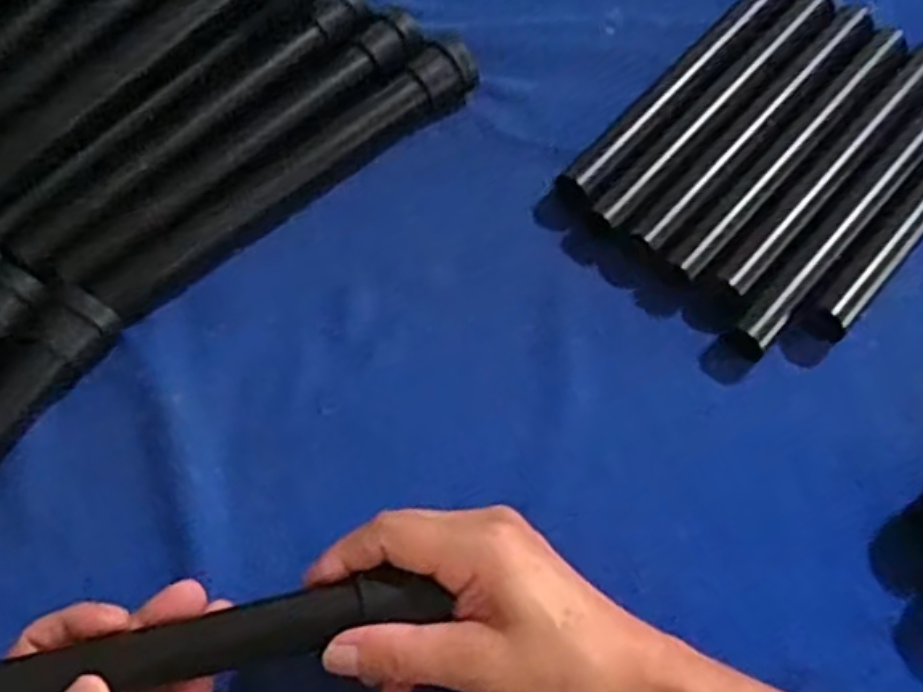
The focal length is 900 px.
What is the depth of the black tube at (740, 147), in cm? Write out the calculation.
Endpoints: (870, 15), (655, 250)
Real size ≈ 17.9 cm
Apparent size = sqrt((870 - 655)^2 + (250 - 15)^2) = 319 px
Distance from the camera = focal length * real size / apparent size = 900 * 17.9 / 319 = 50.5 cm
